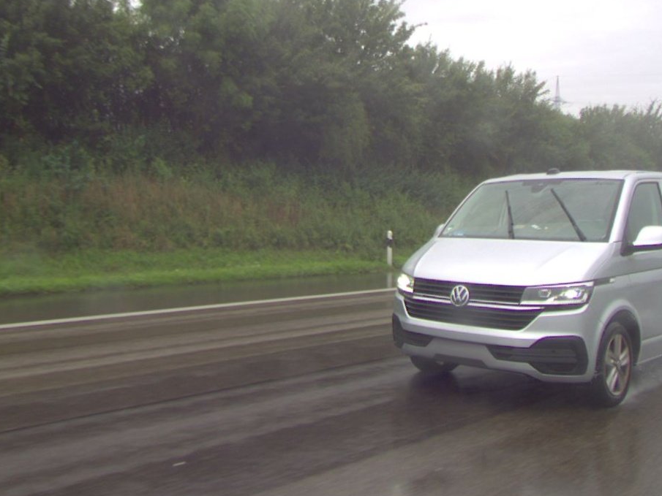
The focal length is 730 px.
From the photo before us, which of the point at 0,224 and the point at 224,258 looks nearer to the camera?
the point at 0,224

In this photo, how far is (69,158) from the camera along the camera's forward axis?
20.5 meters

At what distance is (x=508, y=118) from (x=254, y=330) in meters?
28.5

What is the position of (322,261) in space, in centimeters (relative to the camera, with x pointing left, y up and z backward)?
(29, -40, -2248)

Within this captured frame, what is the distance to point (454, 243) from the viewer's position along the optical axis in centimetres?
713

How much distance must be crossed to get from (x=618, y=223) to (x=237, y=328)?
4.76m

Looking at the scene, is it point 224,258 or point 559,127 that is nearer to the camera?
point 224,258

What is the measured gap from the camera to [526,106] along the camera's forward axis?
123 ft

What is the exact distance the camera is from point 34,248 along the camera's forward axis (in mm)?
16580

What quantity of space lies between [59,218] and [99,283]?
3.89 metres

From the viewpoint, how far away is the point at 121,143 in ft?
70.9

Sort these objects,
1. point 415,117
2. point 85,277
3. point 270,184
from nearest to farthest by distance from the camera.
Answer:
1. point 85,277
2. point 270,184
3. point 415,117

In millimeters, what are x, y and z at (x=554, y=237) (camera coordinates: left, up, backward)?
(-1892, 97, -6511)

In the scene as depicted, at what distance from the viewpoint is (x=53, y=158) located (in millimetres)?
19359

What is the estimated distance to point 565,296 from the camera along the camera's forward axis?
19.9 feet

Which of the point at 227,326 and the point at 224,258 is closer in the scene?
the point at 227,326

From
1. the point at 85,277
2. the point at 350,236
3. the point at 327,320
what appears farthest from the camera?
the point at 350,236

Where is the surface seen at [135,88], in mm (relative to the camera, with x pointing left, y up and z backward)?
(6150, 4847, -22110)

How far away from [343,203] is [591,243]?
2086 centimetres

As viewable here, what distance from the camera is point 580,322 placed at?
19.6 feet

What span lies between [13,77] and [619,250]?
17.3 metres

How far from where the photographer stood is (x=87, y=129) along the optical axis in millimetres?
23129

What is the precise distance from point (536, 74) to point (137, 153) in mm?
23998
